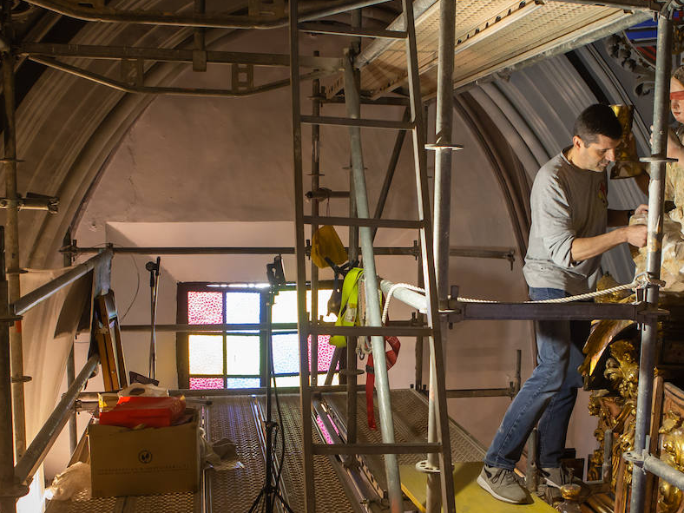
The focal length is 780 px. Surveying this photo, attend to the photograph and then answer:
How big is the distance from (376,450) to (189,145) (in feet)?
24.1

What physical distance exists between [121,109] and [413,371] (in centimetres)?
502

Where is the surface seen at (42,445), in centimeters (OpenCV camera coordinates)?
(-137, 87, 363)

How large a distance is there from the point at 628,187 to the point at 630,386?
2279 millimetres

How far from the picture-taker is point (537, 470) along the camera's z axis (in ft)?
15.6

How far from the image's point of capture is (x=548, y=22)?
3408 mm

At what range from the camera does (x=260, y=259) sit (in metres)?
9.76

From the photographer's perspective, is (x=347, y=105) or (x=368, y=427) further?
(x=368, y=427)

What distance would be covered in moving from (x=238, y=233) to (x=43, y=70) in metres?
3.67

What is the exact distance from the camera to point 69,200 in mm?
6973

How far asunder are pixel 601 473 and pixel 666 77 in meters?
3.29

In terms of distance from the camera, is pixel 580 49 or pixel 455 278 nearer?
pixel 580 49

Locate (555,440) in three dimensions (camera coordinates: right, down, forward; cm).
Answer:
(123, 106, 434)

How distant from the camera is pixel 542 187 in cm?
367

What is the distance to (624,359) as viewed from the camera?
4.68 m

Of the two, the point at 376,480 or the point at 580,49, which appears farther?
the point at 580,49

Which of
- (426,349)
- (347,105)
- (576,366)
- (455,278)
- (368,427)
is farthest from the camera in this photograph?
(455,278)

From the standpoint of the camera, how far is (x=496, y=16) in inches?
135

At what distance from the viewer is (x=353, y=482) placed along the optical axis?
14.9 feet

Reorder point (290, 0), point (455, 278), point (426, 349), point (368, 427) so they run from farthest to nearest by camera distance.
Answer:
point (455, 278), point (426, 349), point (368, 427), point (290, 0)

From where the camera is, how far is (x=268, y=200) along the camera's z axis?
9454 millimetres

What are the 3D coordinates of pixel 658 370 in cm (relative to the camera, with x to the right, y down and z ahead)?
(184, 66, 437)

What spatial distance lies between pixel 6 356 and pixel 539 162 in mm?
6418
